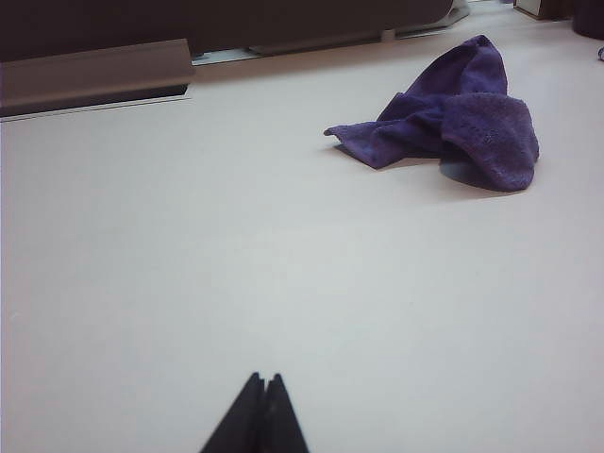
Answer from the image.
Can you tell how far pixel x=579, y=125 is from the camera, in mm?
about 424 mm
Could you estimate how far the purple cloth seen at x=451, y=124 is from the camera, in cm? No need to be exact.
about 35 cm
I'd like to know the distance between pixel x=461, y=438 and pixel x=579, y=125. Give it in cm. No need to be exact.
about 36 cm
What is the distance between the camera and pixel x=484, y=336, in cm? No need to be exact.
about 24 cm
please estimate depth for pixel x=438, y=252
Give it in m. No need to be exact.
about 0.30 m
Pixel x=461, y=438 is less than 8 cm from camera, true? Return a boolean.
false
